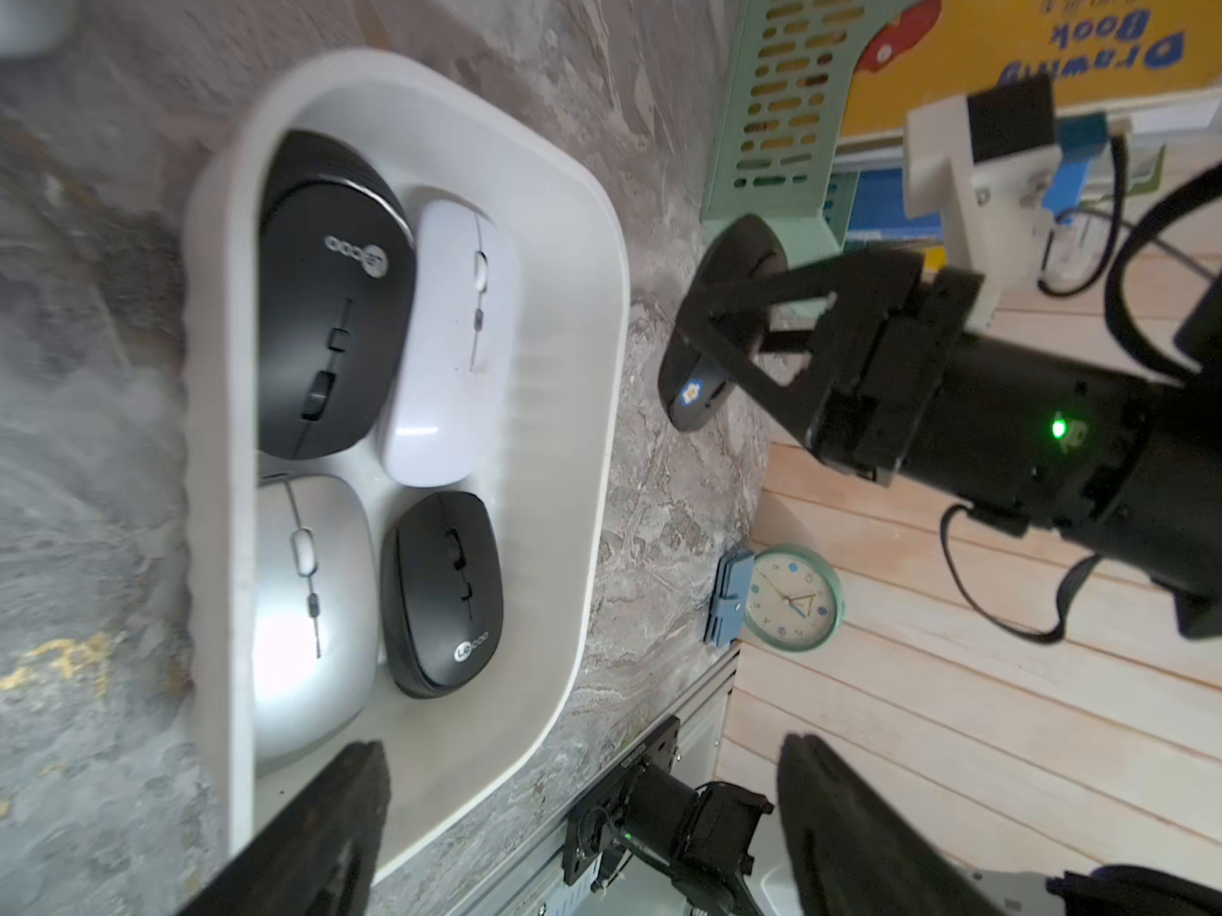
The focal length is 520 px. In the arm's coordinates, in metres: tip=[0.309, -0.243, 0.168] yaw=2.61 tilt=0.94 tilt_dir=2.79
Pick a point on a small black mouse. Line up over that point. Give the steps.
Small black mouse: pixel (442, 567)
Where the gripper would land: (253, 544)
Gap right in the image ≈ 0.069 m
Gap up in the image ≈ -0.039 m
Image right, in the arm's axes = (cos(yaw), sin(yaw)) = (cos(2.61), sin(2.61)) = (-0.862, 0.507)
Image up, in the arm's axes = (-sin(yaw), cos(yaw)) = (-0.507, -0.862)
Move = gap right · image right + gap up · image up = 0.069 · (-0.862, 0.507) + (-0.039) · (-0.507, -0.862) = (-0.040, 0.069) m
New position = tip + move = (0.309, -0.243) + (-0.040, 0.069) = (0.269, -0.174) m
Length of the move = √((-0.040)² + 0.069²) = 0.080 m
Lined up before the move (within 0.02 m)? 0.080 ≥ 0.02, so no
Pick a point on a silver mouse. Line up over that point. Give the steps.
Silver mouse: pixel (317, 563)
Where the gripper would land: (253, 544)
Gap right in the image ≈ 0.018 m
Gap up in the image ≈ -0.014 m
Image right, in the arm's axes = (cos(yaw), sin(yaw)) = (cos(2.61), sin(2.61)) = (-0.862, 0.507)
Image up, in the arm's axes = (-sin(yaw), cos(yaw)) = (-0.507, -0.862)
Move = gap right · image right + gap up · image up = 0.018 · (-0.862, 0.507) + (-0.014) · (-0.507, -0.862) = (-0.008, 0.021) m
New position = tip + move = (0.309, -0.243) + (-0.008, 0.021) = (0.301, -0.222) m
Length of the move = √((-0.008)² + 0.021²) = 0.022 m
Lined up before the move (within 0.02 m)? 0.022 ≥ 0.02, so no
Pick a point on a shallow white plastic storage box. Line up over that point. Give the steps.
Shallow white plastic storage box: pixel (442, 145)
Where the gripper would land: (253, 544)
Gap right in the image ≈ 0.072 m
Gap up in the image ≈ 0.116 m
Image right, in the arm's axes = (cos(yaw), sin(yaw)) = (cos(2.61), sin(2.61)) = (-0.862, 0.507)
Image up, in the arm's axes = (-sin(yaw), cos(yaw)) = (-0.507, -0.862)
Move = gap right · image right + gap up · image up = 0.072 · (-0.862, 0.507) + 0.116 · (-0.507, -0.862) = (-0.121, -0.063) m
New position = tip + move = (0.309, -0.243) + (-0.121, -0.063) = (0.188, -0.306) m
Length of the move = √((-0.121)² + (-0.063)²) = 0.136 m
Lined up before the move (within 0.02 m)? 0.136 ≥ 0.02, so no
